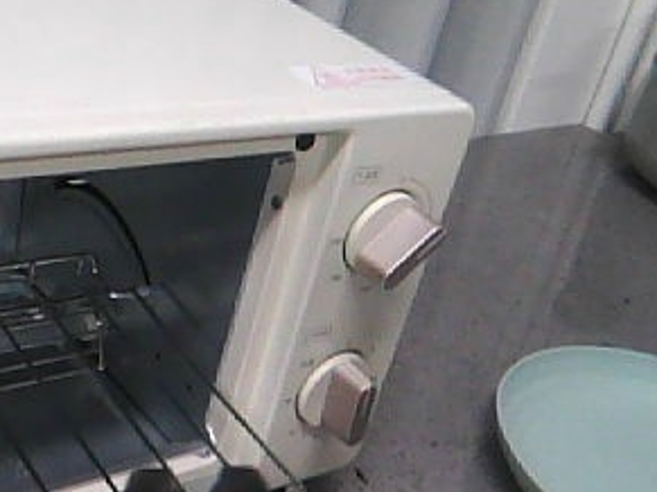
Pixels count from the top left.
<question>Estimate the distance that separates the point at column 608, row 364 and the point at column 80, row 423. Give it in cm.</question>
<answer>That's roughly 29.9 centimeters.</answer>
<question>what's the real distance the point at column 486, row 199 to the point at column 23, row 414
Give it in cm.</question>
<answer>Roughly 44.8 centimeters.</answer>
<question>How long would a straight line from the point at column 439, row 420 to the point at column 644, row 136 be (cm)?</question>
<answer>About 49.3 centimeters, straight-line.</answer>
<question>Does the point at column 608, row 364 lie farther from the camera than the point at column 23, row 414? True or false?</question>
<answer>True.</answer>
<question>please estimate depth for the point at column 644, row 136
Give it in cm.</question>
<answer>About 98.8 centimeters.</answer>
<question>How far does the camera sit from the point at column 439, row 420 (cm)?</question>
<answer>It's 58.2 centimeters away.</answer>
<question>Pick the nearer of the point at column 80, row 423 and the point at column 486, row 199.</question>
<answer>Should be the point at column 80, row 423.</answer>
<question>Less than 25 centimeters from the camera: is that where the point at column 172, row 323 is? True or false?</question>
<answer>False.</answer>
